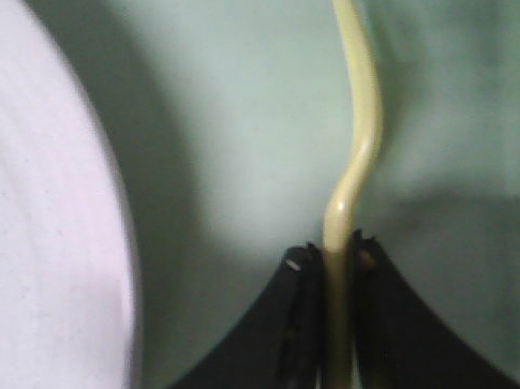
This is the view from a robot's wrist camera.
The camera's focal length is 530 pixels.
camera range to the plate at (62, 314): 136 mm
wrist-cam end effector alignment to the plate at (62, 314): 70 mm to the left, then 19 mm down
